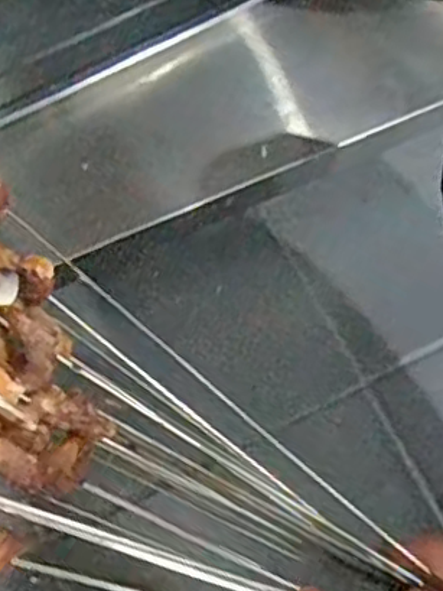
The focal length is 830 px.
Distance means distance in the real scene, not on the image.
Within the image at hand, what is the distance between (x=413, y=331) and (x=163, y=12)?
14.04 inches

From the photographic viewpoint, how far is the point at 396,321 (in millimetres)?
763

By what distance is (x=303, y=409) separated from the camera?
694 mm

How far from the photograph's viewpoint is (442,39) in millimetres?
806

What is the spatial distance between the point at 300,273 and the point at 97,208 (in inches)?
8.04

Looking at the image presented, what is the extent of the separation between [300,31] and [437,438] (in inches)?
14.29

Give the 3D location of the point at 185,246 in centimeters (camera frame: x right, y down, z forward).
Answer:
(-3.1, -4.2, 70.8)

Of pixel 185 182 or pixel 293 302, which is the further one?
pixel 293 302

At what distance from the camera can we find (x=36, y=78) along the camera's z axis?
2.224ft

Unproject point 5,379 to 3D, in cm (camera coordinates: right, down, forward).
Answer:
(-6.9, 2.7, 25.8)

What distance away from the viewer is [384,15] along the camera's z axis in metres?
0.742

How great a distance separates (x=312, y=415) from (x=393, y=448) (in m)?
0.072

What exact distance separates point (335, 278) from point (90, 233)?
0.240m

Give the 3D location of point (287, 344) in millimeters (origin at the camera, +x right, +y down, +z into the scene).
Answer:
(56, 42, 715)

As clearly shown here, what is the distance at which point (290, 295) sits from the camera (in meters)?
0.738

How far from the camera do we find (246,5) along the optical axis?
68.7 centimetres

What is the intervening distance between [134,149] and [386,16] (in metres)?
0.263

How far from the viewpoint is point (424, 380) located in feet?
2.410

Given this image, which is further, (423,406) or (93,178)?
(423,406)

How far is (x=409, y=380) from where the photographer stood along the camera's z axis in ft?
2.406

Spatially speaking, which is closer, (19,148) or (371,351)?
(19,148)
